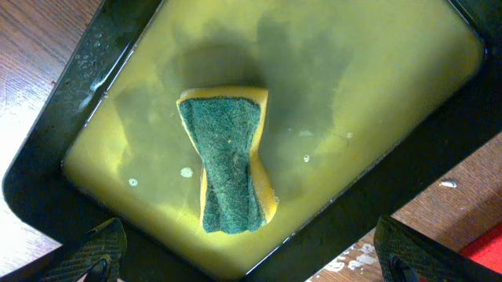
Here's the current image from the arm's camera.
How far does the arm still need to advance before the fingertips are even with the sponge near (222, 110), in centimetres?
5.5 centimetres
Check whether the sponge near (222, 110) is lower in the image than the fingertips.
no
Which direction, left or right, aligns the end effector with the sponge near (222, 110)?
left
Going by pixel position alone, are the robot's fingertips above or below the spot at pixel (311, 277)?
above
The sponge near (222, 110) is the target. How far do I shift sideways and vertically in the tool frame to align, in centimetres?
1.4 centimetres to the left; 2.9 centimetres up
